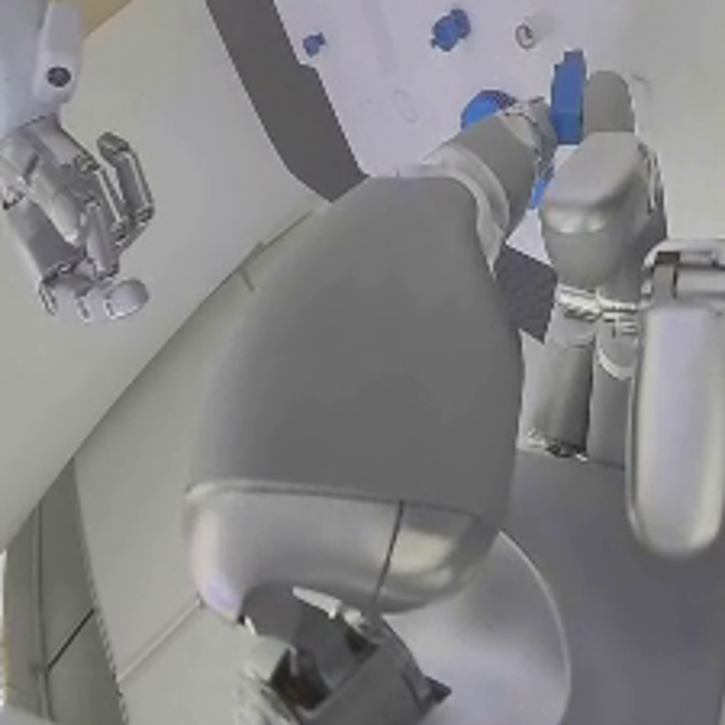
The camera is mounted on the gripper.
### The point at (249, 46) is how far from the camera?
51 centimeters

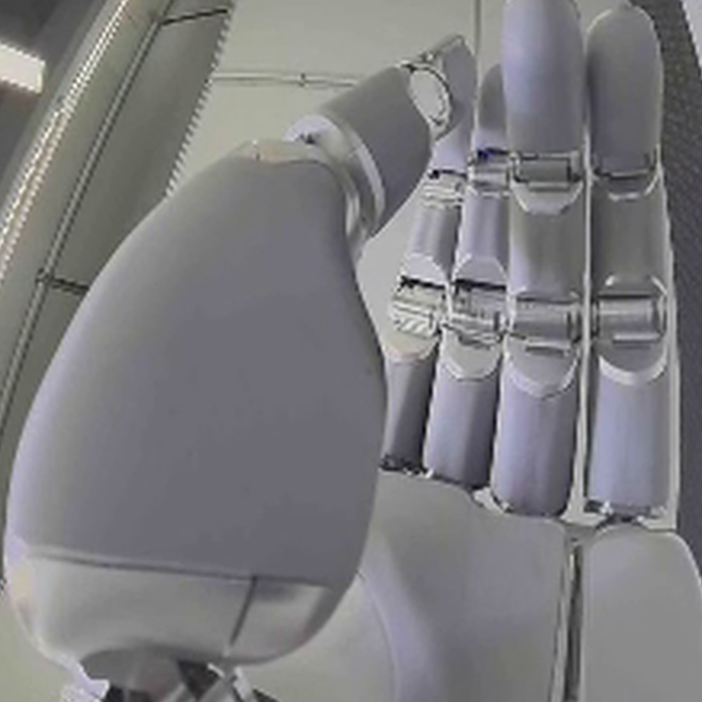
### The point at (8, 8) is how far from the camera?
129 centimeters

